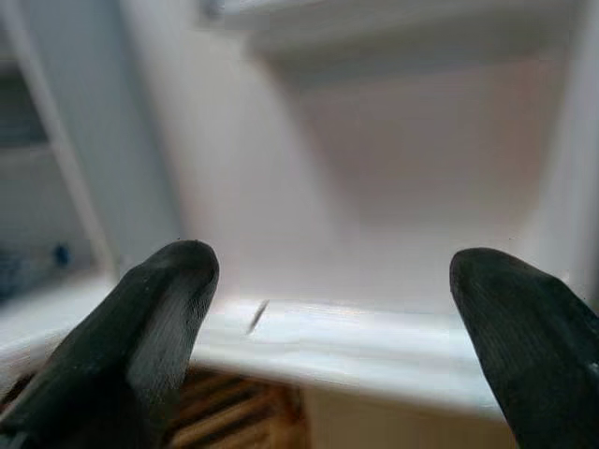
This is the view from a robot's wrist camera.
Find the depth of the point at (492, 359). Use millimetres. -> about 83 mm
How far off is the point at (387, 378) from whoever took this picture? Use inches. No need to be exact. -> about 11 in
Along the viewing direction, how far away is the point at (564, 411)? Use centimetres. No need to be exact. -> about 6 cm
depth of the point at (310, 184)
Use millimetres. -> about 317 mm
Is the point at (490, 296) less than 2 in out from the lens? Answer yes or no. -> no
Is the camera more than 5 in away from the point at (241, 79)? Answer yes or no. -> yes
